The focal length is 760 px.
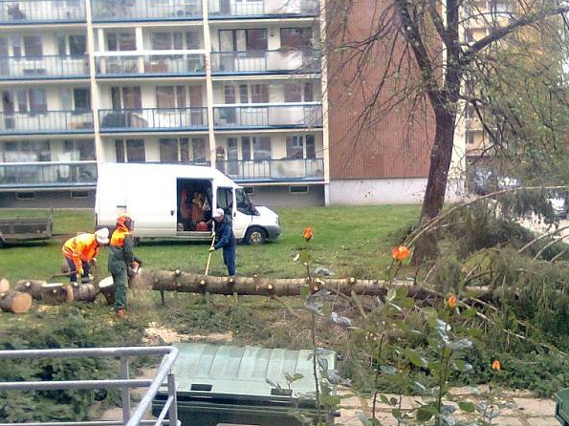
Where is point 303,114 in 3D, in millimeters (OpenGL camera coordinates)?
(731, 3767, -28951)

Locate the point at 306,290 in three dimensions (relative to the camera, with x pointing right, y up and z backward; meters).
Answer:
(0.09, -0.33, -3.23)

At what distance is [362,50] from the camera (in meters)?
13.4

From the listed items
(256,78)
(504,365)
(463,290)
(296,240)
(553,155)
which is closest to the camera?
(463,290)

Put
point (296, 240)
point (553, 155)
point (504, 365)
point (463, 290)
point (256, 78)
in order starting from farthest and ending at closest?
point (256, 78) > point (296, 240) > point (553, 155) > point (504, 365) > point (463, 290)

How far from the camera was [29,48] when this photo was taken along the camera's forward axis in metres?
32.3

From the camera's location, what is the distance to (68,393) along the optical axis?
6845mm

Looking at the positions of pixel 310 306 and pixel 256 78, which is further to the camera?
pixel 256 78

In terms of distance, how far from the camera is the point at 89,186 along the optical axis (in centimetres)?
3050

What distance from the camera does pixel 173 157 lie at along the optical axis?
31689 millimetres

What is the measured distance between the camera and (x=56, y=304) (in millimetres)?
11881

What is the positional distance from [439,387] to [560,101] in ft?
34.4

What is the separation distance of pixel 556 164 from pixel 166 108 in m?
21.8

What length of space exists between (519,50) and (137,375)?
338 inches

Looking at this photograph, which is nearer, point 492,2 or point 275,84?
point 492,2

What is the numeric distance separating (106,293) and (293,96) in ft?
68.3

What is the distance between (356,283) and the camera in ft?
31.1

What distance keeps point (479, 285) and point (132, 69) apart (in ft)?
80.9

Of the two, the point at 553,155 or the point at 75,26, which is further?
the point at 75,26

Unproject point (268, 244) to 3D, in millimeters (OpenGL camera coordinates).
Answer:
(-462, -887, -21544)

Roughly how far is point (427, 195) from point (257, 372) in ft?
32.9

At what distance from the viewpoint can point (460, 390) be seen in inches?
285

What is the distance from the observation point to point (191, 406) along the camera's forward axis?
12.7 ft
